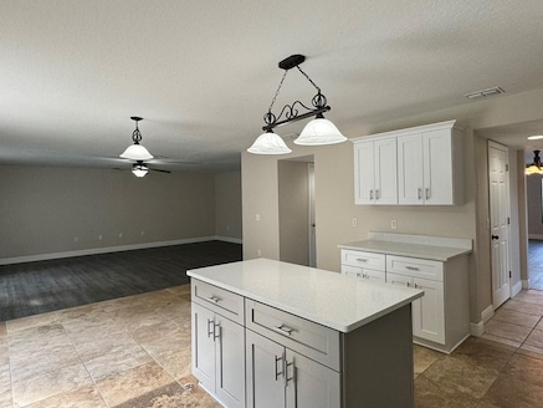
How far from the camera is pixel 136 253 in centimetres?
1011

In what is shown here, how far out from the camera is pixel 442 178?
3.09 metres

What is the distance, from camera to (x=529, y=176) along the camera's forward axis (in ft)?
30.0

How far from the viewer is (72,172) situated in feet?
33.1

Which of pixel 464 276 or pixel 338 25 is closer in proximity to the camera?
pixel 338 25

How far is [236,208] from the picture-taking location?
11.3m

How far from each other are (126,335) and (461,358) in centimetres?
363

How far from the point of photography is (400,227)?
3868 mm

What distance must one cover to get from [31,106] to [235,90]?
224cm

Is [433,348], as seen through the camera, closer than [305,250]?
Yes

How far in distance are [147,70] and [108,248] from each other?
358 inches

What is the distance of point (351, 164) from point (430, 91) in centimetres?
169

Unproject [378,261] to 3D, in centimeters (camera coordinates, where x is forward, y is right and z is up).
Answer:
(336, 118, -62)

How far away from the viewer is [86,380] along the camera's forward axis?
3156 millimetres

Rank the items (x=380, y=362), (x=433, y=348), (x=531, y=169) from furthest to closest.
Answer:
(x=531, y=169), (x=433, y=348), (x=380, y=362)

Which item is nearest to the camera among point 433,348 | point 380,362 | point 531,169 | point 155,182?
point 380,362

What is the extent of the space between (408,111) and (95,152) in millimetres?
6084

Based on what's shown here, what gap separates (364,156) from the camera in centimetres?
383

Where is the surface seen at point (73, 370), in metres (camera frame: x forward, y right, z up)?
(3.36, -1.78, -1.53)

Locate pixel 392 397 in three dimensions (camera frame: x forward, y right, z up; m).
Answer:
(1.74, 0.68, -1.07)

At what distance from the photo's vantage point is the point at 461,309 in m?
3.09

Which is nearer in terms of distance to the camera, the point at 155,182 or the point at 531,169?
the point at 531,169

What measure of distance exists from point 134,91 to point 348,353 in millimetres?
2867
